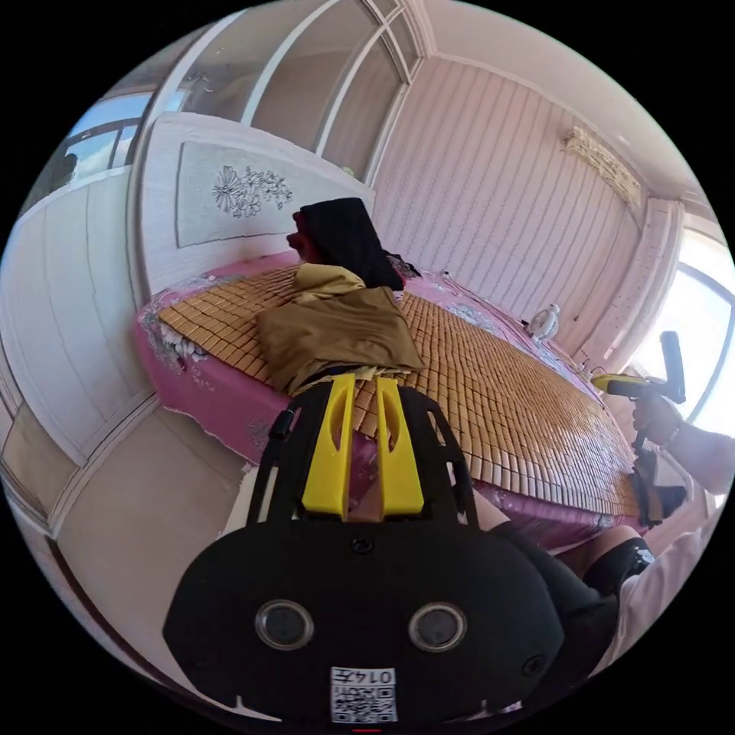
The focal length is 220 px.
Find the distance between the bamboo mat at pixel (497,391) and the pink sheet at pixel (198,383). Roughly is fine. Use a full sentence.

The vector from the bamboo mat at pixel (497,391) to the pink sheet at pixel (198,383) has a length of 76 centimeters.

Please tell me the depth of the brown garment at pixel (337,328) as seen from the camera. Roughly is fine. Use a full sentence.

Seen from the camera, the brown garment at pixel (337,328) lies at a depth of 43 centimeters.

Is it the case that the pink sheet at pixel (198,383) lies farther from the camera than the black garment at pixel (345,237)? True or false?

False

Which one is more in the foreground, point (279,269) or point (480,314)? Use a full sentence.

For point (279,269) versus point (480,314), closer to the camera is point (279,269).

Point (214,220) and point (249,362): which is further from the camera? Use a full sentence.

Ranking point (214,220) and point (249,362) by depth, the farther comes out as point (214,220).

Depth to the bamboo mat at pixel (497,391), please. Roughly is fine. Use a full sentence.

The distance from the camera to the bamboo mat at pixel (497,391) is 55 centimeters.

Looking at this photo, would you say point (518,477) is nearer to the camera than point (521,298)? True or false?

True

